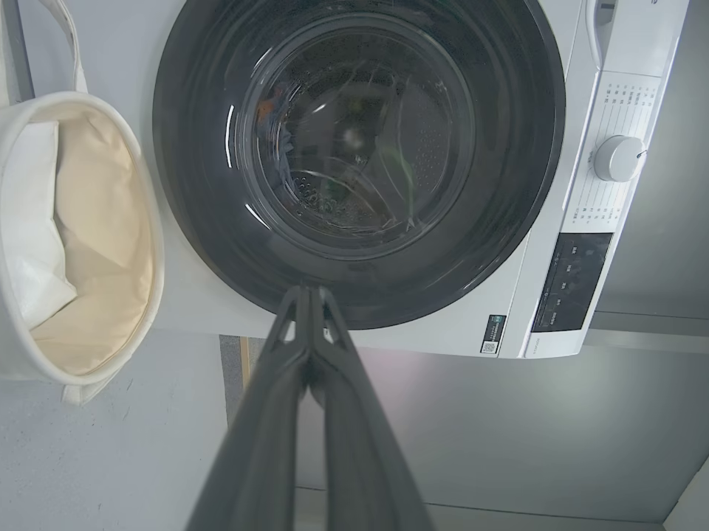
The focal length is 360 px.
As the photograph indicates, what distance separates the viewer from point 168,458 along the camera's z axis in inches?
40.13

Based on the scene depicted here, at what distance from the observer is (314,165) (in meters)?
0.496

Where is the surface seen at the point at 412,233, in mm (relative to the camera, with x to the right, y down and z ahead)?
(78, -43, 499)

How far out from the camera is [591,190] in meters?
0.465

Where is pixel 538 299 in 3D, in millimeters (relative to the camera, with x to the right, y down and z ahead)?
(256, 47, 531)

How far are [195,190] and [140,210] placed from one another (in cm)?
10.2

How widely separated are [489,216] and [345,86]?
0.800 ft

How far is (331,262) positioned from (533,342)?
1.057 feet

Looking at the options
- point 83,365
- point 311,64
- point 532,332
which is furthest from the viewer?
point 532,332

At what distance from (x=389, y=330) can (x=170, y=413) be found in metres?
0.822

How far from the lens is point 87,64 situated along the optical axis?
42.7cm

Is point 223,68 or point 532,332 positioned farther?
point 532,332

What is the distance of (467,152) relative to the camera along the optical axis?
0.460 meters

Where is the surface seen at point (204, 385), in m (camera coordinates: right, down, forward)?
(-0.534, 0.429, 1.251)

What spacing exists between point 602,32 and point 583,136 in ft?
0.356

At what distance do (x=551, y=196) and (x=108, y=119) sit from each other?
0.555 metres

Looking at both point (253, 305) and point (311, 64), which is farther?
point (253, 305)

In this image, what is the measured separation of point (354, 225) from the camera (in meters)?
0.518

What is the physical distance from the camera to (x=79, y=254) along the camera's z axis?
1.601ft

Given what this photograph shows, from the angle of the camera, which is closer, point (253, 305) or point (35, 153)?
point (35, 153)

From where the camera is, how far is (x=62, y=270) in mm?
473

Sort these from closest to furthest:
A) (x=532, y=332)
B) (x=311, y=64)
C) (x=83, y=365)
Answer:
(x=83, y=365) → (x=311, y=64) → (x=532, y=332)

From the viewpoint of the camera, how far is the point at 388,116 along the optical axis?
0.469 metres
